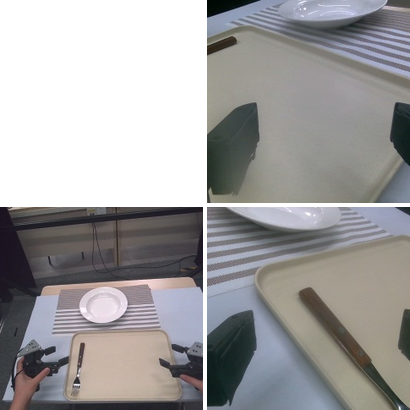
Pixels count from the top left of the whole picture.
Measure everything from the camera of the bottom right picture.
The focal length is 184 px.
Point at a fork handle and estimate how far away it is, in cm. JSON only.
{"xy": [333, 325], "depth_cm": 18.4}
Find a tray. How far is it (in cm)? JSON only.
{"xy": [392, 283], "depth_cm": 27.4}
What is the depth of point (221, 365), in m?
0.064
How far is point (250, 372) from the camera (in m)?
0.144
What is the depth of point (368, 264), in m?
0.293
